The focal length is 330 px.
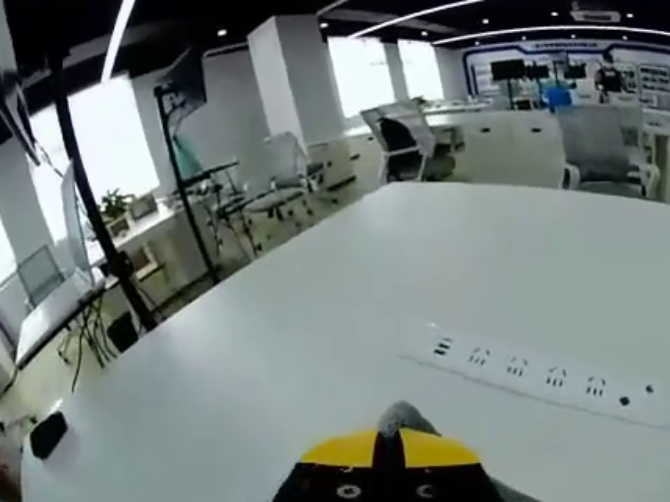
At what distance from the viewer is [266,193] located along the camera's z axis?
314.1 cm

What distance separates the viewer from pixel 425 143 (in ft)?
7.801

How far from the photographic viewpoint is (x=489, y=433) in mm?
219

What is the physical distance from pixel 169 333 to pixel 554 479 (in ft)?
1.928

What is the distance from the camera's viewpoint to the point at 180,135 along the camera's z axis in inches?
61.34

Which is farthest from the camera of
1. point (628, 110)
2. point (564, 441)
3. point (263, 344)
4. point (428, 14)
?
point (428, 14)

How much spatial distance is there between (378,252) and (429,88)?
20.920 feet

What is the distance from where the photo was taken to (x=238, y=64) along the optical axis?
4281 millimetres

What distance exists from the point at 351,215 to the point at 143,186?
4145 mm

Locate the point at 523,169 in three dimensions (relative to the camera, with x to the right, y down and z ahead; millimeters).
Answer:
(1341, -629, 2081)

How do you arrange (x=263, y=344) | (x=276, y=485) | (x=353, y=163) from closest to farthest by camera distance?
1. (x=276, y=485)
2. (x=263, y=344)
3. (x=353, y=163)

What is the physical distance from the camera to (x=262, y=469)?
0.814 ft

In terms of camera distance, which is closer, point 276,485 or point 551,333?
point 276,485

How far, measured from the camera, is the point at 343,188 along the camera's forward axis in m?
4.221

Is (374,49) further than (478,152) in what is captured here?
Yes

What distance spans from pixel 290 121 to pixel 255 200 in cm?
161.1

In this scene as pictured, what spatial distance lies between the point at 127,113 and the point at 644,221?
16.439ft

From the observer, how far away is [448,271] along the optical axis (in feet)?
1.526

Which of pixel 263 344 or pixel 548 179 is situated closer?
pixel 263 344

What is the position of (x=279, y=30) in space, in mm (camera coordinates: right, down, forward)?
(-804, -2845, 3544)

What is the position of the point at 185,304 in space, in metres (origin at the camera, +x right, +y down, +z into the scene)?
(-1.255, 0.410, 2.539)

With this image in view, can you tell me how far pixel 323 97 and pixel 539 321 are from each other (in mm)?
4404

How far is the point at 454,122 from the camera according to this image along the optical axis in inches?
98.49
